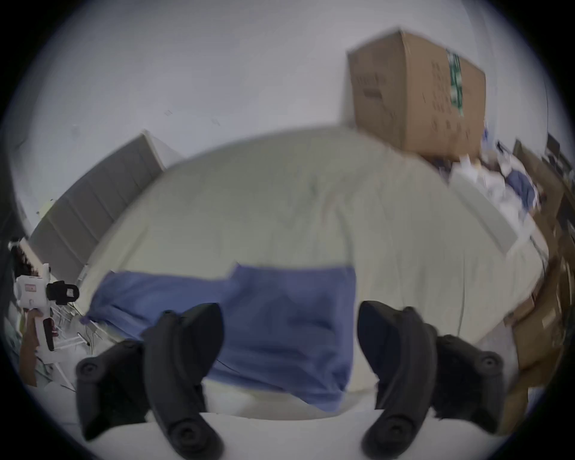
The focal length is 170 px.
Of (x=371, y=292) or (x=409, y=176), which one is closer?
(x=371, y=292)

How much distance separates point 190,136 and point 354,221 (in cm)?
125.7

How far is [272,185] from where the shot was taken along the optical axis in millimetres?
469

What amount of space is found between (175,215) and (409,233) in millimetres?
627

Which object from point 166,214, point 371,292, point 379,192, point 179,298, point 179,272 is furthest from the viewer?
point 166,214

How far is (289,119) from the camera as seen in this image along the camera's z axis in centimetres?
96.3

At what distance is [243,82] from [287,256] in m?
1.105

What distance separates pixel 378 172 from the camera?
0.434 metres

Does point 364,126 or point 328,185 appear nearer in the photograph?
point 328,185

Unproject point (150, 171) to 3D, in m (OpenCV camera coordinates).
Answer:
(-1.019, -0.437, 0.955)

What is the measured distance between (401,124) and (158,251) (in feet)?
2.995

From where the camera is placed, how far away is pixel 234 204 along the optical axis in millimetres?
440

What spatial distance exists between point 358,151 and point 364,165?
13.7 cm

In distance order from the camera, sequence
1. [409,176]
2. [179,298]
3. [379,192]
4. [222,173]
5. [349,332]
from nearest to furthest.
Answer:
[349,332] → [179,298] → [379,192] → [409,176] → [222,173]

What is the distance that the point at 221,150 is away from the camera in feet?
3.033

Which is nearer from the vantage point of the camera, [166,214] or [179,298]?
[179,298]

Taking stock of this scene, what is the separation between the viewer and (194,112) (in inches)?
34.21

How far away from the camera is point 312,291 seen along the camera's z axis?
0.231 m

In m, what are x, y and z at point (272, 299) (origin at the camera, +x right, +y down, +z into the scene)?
(-0.021, 0.100, 0.234)

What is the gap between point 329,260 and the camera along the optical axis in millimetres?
269

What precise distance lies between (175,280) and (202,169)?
63.9 cm

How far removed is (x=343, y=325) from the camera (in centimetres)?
18.9

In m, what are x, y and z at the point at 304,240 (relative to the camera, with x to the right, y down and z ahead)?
(0.031, 0.018, 0.307)
